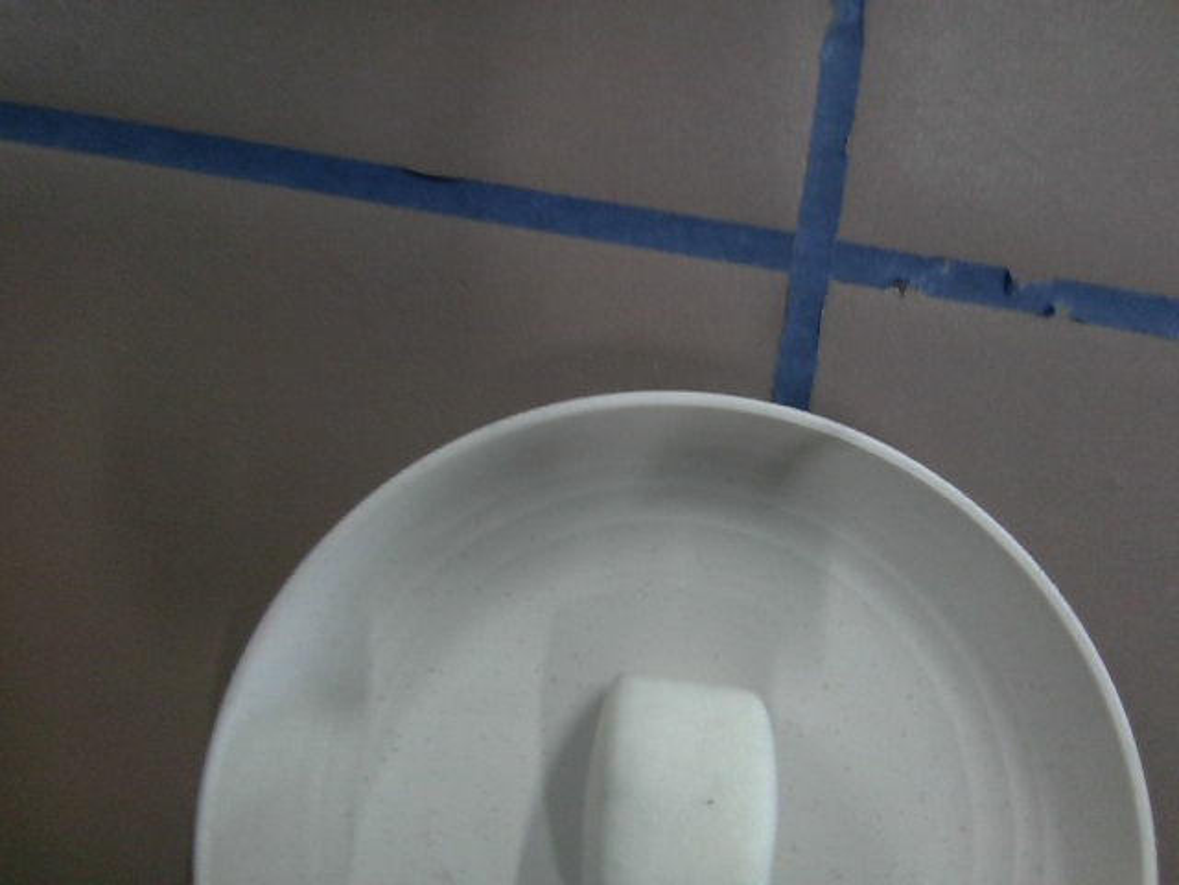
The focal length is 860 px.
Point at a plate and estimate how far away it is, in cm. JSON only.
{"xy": [682, 535], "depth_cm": 20.0}
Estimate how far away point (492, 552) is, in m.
0.197
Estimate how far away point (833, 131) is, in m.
0.210
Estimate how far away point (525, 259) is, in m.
0.210
